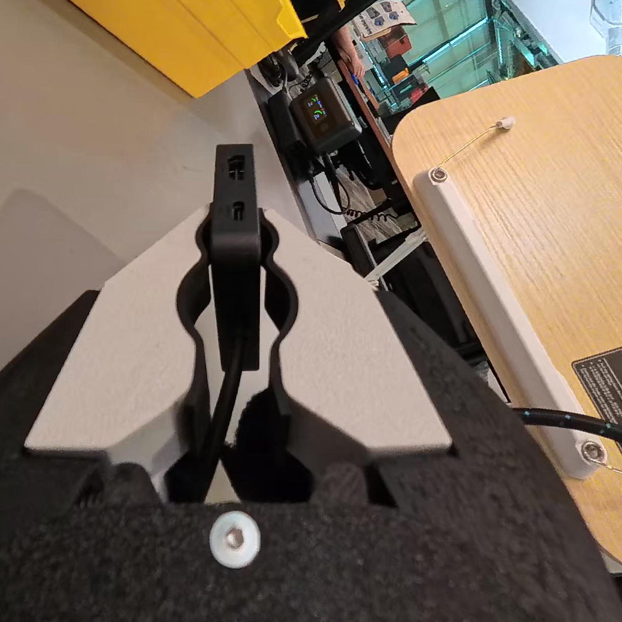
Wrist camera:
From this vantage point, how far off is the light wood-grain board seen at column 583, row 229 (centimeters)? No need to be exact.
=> 33
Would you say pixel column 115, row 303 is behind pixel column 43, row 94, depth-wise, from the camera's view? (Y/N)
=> N
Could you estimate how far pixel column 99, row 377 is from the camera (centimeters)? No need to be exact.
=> 7
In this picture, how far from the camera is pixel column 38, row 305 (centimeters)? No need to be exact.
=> 14
